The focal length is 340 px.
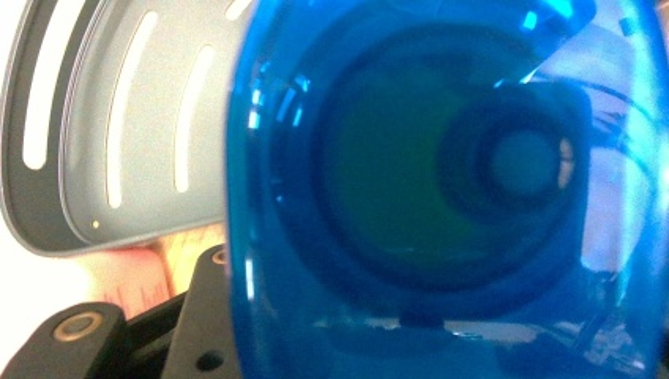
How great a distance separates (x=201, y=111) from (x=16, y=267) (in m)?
0.143

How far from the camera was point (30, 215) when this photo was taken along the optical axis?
0.573ft

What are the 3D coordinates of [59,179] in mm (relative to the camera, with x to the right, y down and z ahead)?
(-159, -6, 196)

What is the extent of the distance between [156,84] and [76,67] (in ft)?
0.158

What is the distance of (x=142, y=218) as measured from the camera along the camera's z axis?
0.201 m

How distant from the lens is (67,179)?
7.88 inches

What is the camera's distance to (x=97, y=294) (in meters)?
0.180

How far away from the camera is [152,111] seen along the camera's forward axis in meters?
0.204

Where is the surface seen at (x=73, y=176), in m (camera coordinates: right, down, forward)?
(-0.154, -0.008, 0.201)

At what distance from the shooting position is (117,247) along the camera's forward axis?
177 mm

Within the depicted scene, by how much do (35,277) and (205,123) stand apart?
0.132 m

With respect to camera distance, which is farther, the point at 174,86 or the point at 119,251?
the point at 174,86

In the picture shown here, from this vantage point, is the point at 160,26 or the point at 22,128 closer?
the point at 22,128

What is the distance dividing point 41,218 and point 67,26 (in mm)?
109

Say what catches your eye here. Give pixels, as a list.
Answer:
- blue translucent cap (442,190)

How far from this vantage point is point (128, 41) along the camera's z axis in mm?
204

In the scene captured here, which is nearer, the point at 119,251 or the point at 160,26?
the point at 119,251

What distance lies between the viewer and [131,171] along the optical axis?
0.664ft
